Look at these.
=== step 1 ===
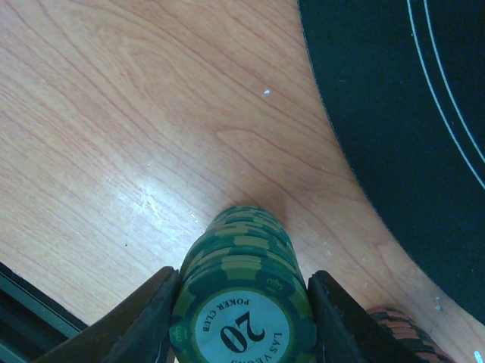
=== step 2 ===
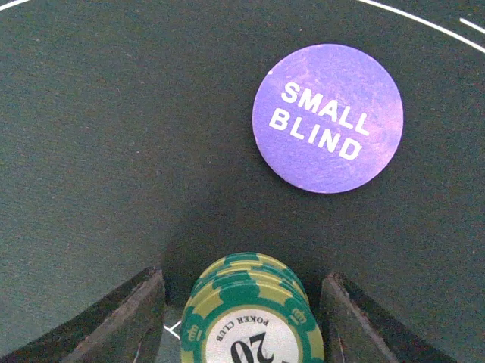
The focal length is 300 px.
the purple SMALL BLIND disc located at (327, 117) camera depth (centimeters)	9.2
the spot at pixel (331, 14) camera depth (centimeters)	9.6
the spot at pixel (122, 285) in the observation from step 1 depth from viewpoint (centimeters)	15.4
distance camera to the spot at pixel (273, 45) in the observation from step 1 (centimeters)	13.3
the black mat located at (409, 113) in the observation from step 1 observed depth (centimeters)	13.2
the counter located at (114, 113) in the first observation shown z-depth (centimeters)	14.2
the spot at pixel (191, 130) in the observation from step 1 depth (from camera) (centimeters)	14.1
